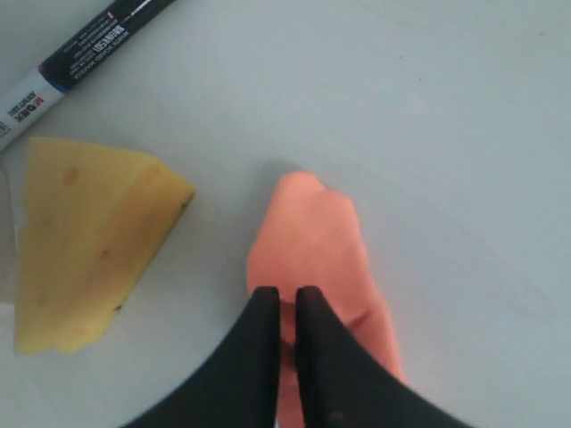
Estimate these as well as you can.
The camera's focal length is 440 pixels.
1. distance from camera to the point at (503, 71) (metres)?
0.155m
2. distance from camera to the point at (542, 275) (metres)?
0.133m
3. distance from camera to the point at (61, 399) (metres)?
0.162m
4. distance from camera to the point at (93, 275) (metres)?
0.144m
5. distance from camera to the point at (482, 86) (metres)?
0.156m
